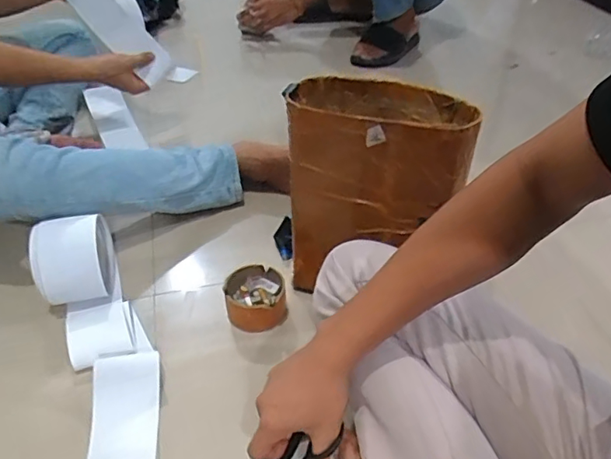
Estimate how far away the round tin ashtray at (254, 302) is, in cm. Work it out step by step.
Endpoints: (254, 264), (254, 332)
Physical size ≈ 9.4 cm
Size in the image = 332 - 264 = 68 px
Focal length ≈ 540 px
Depth = focal length * physical size / size in the image = 540 * 9.4 / 68 = 74.6 cm
